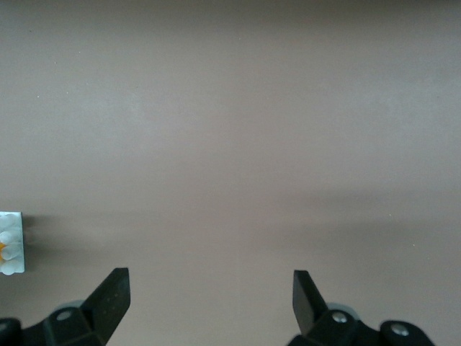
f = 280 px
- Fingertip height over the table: 38.5cm.
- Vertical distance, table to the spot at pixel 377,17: 0.0cm.
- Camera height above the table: 54.2cm.
